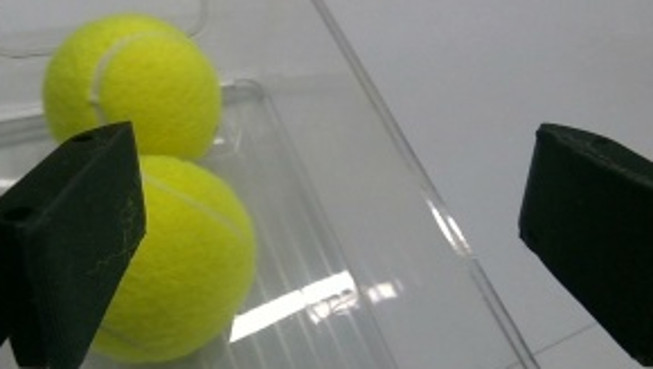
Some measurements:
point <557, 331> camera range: 8.9 inches.
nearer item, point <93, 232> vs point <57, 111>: Point <93, 232>.
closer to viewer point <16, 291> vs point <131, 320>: Point <16, 291>.
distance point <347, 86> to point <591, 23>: 9.9 inches.
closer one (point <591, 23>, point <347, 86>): Point <347, 86>.
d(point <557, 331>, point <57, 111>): 9.0 inches.
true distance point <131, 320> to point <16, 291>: 2.9 inches.
